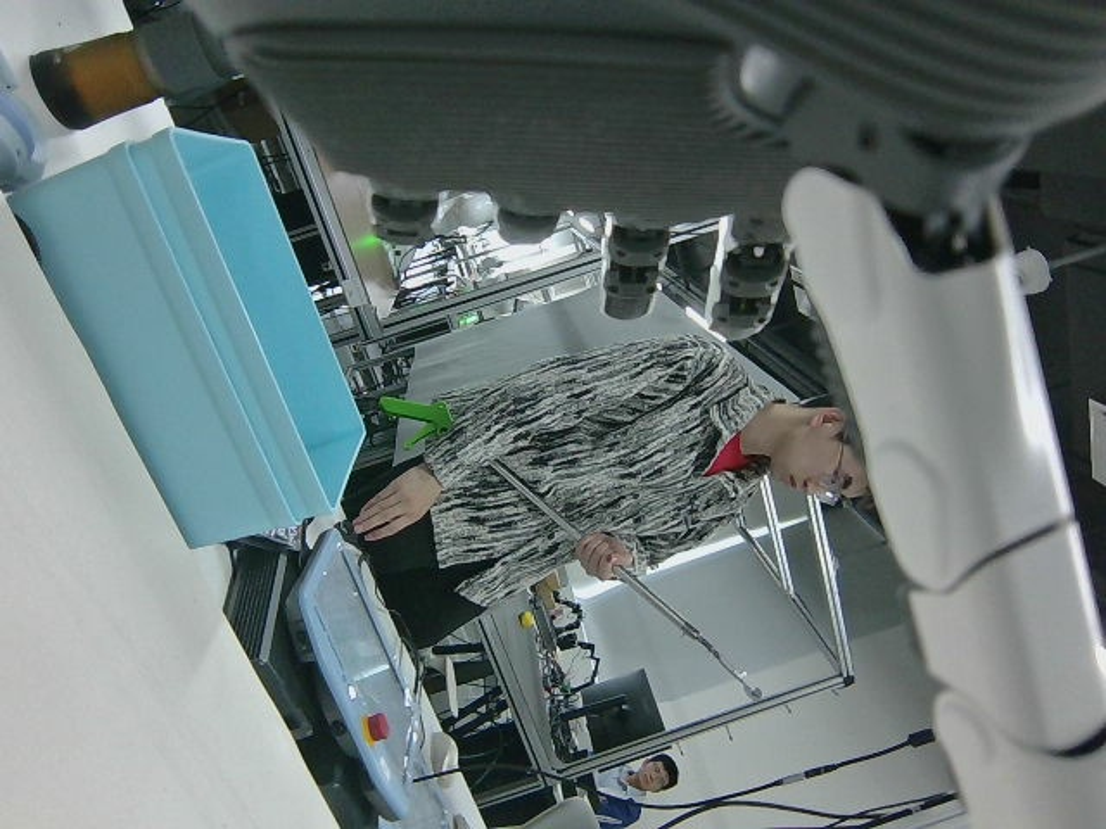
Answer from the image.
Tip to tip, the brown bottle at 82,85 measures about 9 centimetres.
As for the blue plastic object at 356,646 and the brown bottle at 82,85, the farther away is the blue plastic object.
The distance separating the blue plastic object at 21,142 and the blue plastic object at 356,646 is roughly 63 centimetres.
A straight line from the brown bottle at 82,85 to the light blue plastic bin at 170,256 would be 18 centimetres long.
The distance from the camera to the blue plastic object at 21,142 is 58 centimetres.
